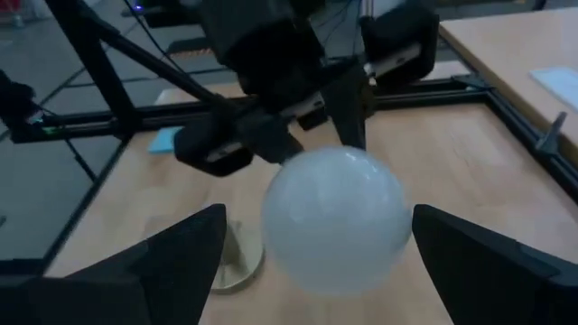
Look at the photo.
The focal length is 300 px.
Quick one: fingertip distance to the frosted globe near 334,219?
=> 1.1 cm
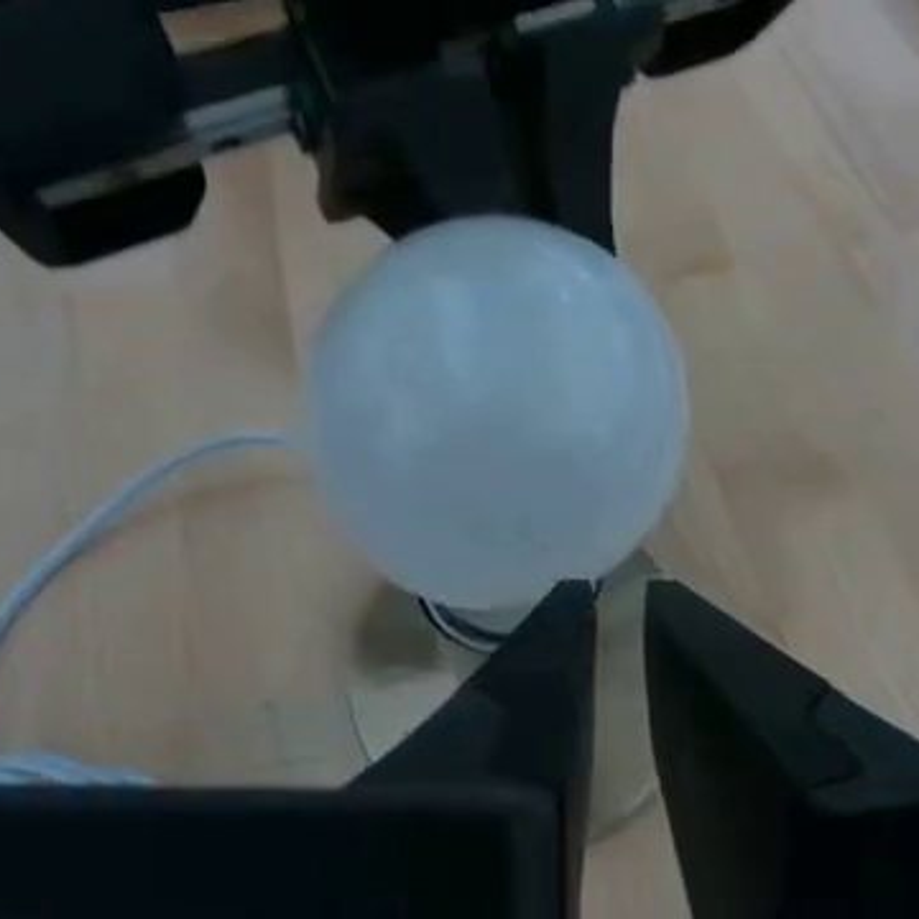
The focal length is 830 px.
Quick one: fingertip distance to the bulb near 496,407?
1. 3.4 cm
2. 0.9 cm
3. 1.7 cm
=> 1
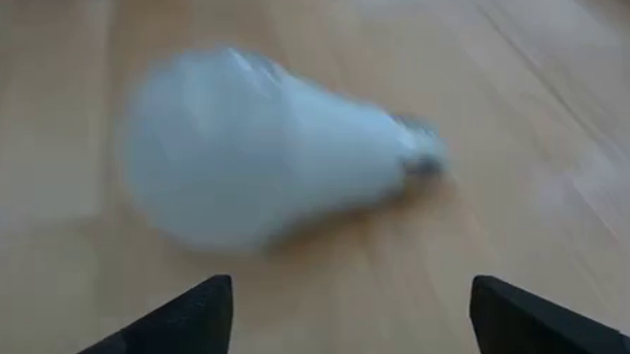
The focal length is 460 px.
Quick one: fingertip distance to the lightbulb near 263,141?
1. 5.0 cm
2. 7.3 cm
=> 1
